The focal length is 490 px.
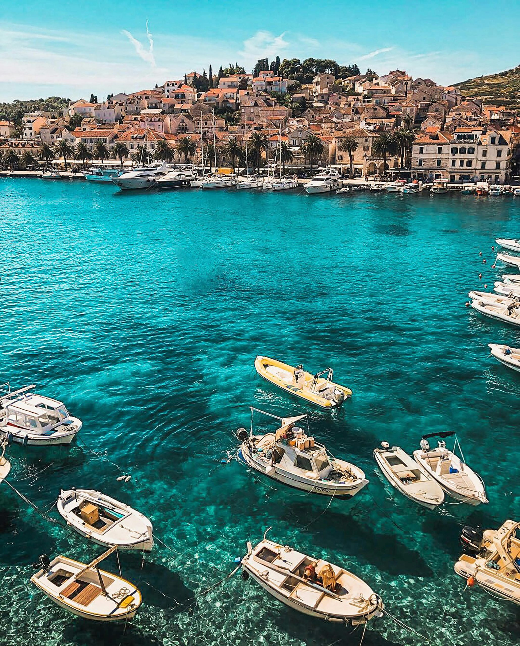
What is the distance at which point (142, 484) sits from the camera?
30.8 m

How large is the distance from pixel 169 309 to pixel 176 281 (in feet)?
38.4

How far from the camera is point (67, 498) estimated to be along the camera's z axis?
27.8m

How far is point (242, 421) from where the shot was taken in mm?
36969

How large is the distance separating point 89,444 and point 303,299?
114 ft

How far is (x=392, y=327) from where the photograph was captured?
53.7 meters

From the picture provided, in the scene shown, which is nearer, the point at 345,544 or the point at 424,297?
the point at 345,544

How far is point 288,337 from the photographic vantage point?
51031mm

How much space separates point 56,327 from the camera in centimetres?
5422

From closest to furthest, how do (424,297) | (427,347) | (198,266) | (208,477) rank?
1. (208,477)
2. (427,347)
3. (424,297)
4. (198,266)

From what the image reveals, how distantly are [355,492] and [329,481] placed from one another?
1.60 meters

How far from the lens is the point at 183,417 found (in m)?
37.6

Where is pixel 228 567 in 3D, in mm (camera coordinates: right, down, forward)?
(-1584, 12408, 25078)

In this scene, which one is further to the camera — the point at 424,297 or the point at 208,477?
the point at 424,297

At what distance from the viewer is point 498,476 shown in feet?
102

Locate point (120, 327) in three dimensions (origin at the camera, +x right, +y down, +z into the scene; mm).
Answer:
(-15322, 456, 54031)

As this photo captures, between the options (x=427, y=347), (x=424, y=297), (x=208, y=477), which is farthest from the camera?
(x=424, y=297)

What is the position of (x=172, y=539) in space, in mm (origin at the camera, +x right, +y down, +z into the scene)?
(-4737, 11744, 26812)

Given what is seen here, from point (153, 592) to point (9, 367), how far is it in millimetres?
29171

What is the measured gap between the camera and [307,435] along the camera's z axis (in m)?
32.3

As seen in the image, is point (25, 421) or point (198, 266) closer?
point (25, 421)

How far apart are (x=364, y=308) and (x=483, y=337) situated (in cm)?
1377

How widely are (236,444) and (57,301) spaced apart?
3856cm
